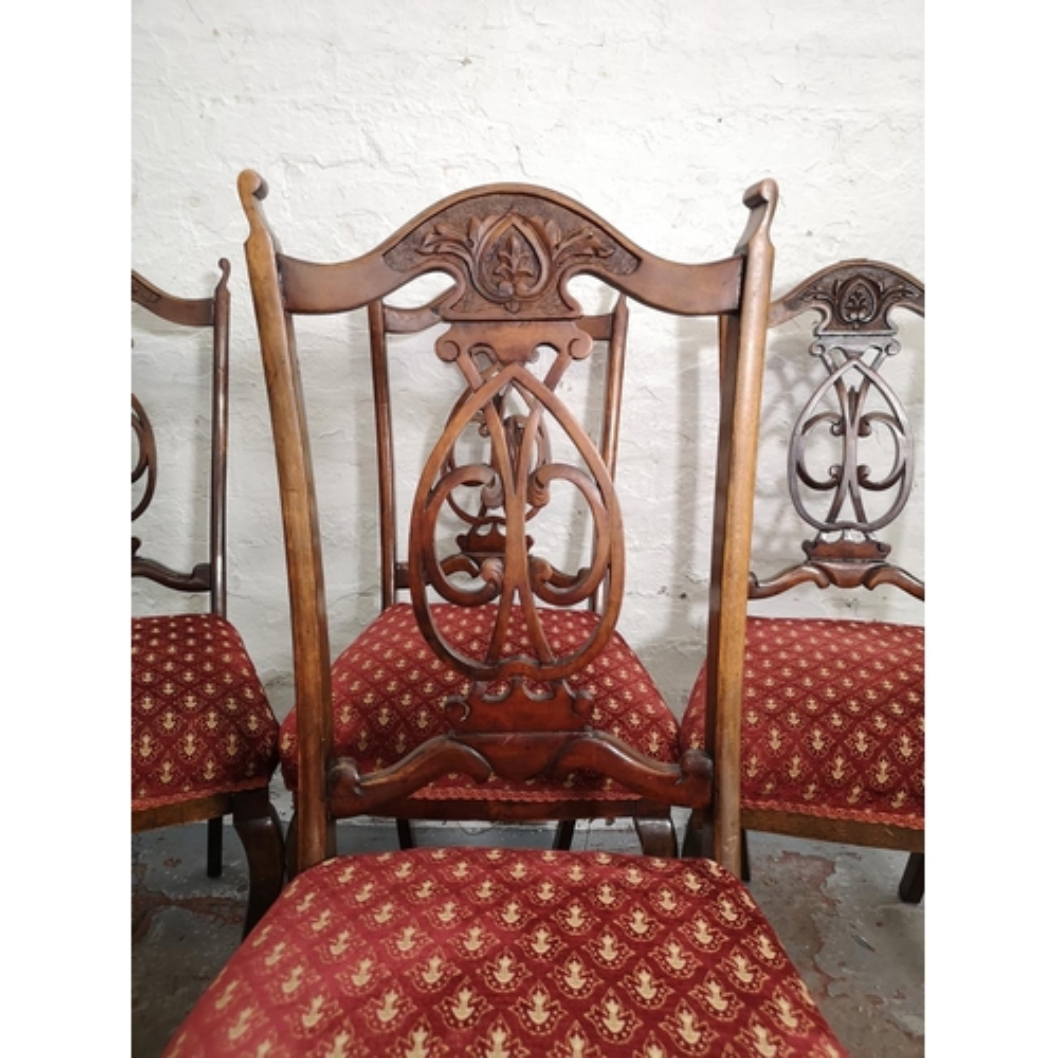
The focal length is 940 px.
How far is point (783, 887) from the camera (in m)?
1.548
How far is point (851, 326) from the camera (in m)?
1.442
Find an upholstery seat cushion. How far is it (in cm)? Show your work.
Position in the image: (420, 688)
Edge pixels: (288, 714), (669, 709)
Size in the image = √((669 - 288)² + (714 - 709)²) = 381 px
True size ≈ 43.0 cm
Distance = focal length × true size / size in the image = 940 × 43.0 / 381 = 106.1 cm
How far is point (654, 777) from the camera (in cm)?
81.7
